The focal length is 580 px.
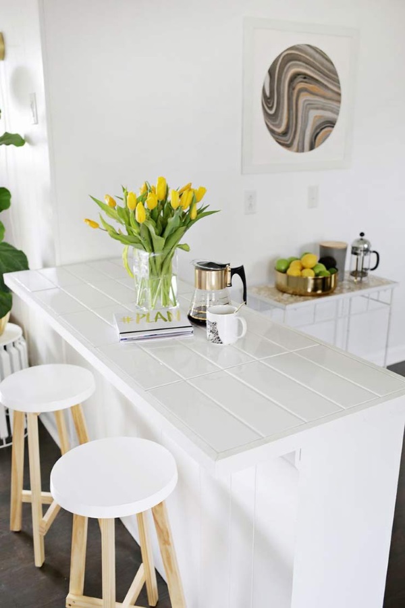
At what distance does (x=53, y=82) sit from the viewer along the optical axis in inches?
88.4

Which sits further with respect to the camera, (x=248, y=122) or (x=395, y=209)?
(x=395, y=209)

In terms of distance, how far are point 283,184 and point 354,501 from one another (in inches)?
77.5

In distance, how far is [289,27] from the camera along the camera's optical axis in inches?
109

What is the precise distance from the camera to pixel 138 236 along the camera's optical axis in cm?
169

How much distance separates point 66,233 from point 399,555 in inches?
69.7

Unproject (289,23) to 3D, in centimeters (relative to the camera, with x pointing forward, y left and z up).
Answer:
(276, -41, 133)

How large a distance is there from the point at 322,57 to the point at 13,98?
1.51m

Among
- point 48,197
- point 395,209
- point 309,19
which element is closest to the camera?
point 48,197

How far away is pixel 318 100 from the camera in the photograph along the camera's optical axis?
299 centimetres

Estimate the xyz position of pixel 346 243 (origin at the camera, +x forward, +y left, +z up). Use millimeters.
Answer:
(3234, -800, 335)

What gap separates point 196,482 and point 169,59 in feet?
5.76

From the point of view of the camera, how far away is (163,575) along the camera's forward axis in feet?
6.39

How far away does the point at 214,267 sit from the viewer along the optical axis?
166cm

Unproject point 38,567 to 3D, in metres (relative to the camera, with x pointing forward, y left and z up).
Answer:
(2.03, 0.57, -0.92)

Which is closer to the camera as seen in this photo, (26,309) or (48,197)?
(48,197)

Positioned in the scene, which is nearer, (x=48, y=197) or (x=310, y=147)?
(x=48, y=197)

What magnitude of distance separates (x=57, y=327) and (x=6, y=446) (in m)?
1.31

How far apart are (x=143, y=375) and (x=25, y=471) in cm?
147

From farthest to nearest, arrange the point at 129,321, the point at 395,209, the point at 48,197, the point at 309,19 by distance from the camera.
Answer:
the point at 395,209 → the point at 309,19 → the point at 48,197 → the point at 129,321

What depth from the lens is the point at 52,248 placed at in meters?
2.47

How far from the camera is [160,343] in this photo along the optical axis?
160 centimetres

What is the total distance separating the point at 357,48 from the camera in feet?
9.94
